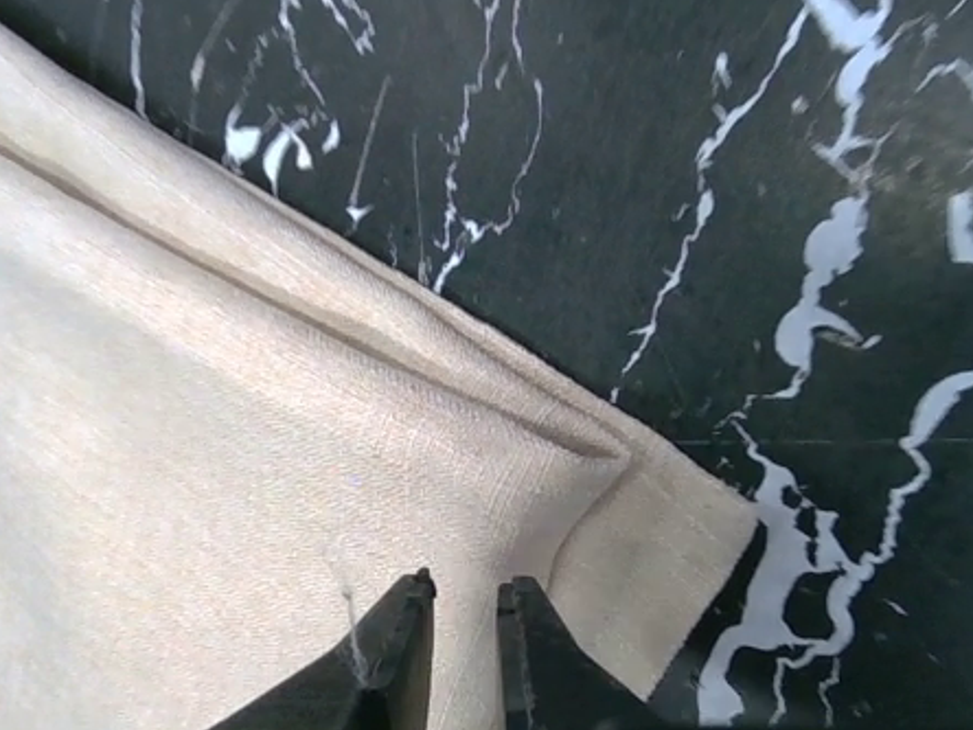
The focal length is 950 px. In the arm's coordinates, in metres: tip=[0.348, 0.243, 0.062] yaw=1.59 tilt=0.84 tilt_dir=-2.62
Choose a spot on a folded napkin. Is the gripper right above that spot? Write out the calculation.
Folded napkin: pixel (84, 450)
Going straight down, the gripper lands at: (564, 542)
Gap right in the picture: about -0.129 m
Gap up in the picture: about 0.011 m
Picture right, in the arm's axes = (cos(yaw), sin(yaw)) = (cos(1.59), sin(1.59)) = (-0.019, 1.000)
Picture up, in the arm's axes = (-sin(yaw), cos(yaw)) = (-1.000, -0.019)
Move = gap right * picture right + gap up * picture up = -0.129 * (-0.019, 1.000) + 0.011 * (-1.000, -0.019) = (-0.009, -0.129) m
Goal = tip + move = (0.348, 0.243) + (-0.009, -0.129) = (0.339, 0.114) m
Length of the move = sqrt((-0.009)^2 + (-0.129)^2) = 0.129 m
Lined up (within 0.02 m)? 0.129 >= 0.02, so no
